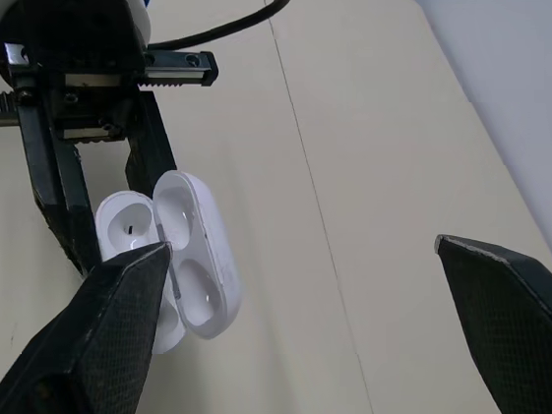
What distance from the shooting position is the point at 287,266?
0.299m

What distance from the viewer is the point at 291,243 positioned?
0.312 metres

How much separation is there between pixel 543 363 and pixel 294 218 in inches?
10.51

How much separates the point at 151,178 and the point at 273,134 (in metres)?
0.225

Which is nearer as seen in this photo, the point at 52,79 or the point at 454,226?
the point at 52,79

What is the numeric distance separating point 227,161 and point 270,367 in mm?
162

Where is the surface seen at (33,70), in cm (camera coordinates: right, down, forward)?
(-8.0, -4.5, 12.7)

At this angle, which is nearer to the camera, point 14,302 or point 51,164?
point 51,164

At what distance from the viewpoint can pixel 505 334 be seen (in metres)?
0.072

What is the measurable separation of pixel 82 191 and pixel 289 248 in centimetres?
19.9

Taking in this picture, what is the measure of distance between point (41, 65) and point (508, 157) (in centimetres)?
58.9

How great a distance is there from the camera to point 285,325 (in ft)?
0.897

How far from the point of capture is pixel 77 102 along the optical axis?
142 millimetres

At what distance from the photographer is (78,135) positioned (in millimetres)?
155

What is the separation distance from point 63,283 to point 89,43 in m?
0.141

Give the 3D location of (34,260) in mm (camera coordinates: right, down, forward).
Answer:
(-134, 30, 212)

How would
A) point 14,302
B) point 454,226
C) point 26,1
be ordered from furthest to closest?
point 454,226 → point 14,302 → point 26,1

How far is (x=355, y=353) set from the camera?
0.954 ft

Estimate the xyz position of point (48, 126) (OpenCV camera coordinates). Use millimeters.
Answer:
(-80, -28, 135)

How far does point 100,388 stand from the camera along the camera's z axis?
0.061 metres

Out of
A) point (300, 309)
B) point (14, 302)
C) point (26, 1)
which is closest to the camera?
point (26, 1)

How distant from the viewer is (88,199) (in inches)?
5.16

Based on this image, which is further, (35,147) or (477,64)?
(477,64)
